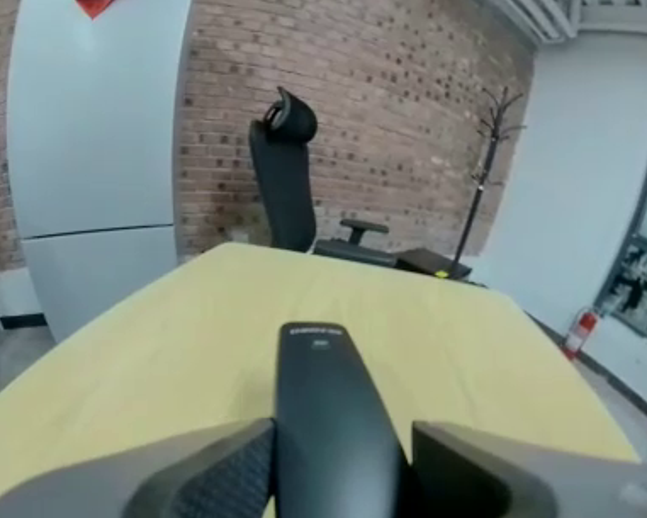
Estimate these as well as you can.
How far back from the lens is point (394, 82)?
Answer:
55.4 inches
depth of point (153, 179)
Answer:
26.1 inches
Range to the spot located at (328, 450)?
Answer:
3.1 inches
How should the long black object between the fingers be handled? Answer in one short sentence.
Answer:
Grip it gently but firmly by its sides and keep it steady so it doesn't slip or get scratched.
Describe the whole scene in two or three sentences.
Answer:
A light wood-toned table fills the foreground, with a long black object between the gripper's fingers. Behind the table are a black office chair with a headrest, a dark coat stand and a tall pale fridge-like cabinet against a brick wall. A red fire extinguisher stands by the white wall on the right.
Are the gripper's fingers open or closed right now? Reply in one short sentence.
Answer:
The gripper is partly open, with its fingers on either side of a long dark object.
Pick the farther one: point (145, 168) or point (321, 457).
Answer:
point (145, 168)
